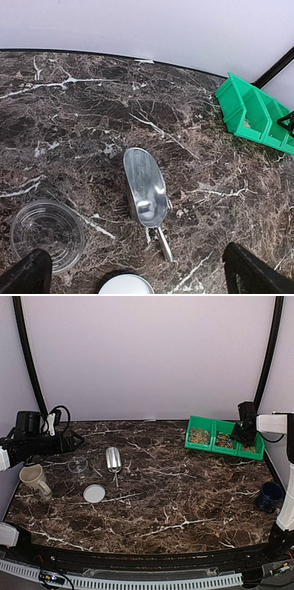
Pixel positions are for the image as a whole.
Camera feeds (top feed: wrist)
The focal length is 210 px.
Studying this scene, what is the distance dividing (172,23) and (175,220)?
0.449 m

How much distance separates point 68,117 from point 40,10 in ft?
0.775

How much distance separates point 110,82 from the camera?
1.402 feet

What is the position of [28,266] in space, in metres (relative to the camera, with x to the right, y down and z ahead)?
(-0.048, 0.050, 0.069)

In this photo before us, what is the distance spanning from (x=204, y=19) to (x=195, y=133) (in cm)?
30.7

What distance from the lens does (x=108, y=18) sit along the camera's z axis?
406mm

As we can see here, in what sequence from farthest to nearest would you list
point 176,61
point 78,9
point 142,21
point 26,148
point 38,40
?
1. point 176,61
2. point 142,21
3. point 38,40
4. point 78,9
5. point 26,148

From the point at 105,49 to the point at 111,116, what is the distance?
0.214 meters

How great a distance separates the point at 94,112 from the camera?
371 mm

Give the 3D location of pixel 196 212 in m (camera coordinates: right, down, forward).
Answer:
(0.090, 0.118, 0.368)

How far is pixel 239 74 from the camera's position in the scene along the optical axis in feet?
2.502

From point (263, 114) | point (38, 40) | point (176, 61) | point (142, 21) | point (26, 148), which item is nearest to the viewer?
point (26, 148)

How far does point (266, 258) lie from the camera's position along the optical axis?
1.294 ft

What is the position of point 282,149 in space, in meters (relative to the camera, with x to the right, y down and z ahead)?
(0.439, 0.007, 0.596)

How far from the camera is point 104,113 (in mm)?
380

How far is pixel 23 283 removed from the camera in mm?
62

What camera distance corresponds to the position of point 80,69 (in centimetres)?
40.6

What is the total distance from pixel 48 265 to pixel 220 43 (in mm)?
675

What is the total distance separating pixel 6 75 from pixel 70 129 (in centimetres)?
16.8

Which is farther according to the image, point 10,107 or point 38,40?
point 38,40

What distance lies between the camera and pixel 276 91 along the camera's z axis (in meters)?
0.796

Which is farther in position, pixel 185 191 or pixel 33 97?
pixel 185 191

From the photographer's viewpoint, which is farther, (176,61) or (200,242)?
(176,61)
